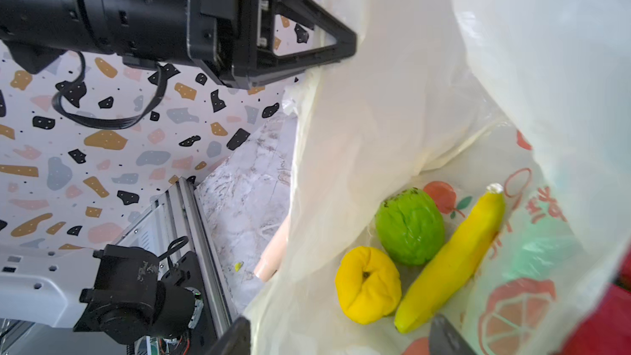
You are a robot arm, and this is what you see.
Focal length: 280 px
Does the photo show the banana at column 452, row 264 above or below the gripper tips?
Above.

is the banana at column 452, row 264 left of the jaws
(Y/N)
N.

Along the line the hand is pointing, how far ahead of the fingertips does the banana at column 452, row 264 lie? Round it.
14 cm.

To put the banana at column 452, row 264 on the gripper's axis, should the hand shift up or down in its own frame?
Down.

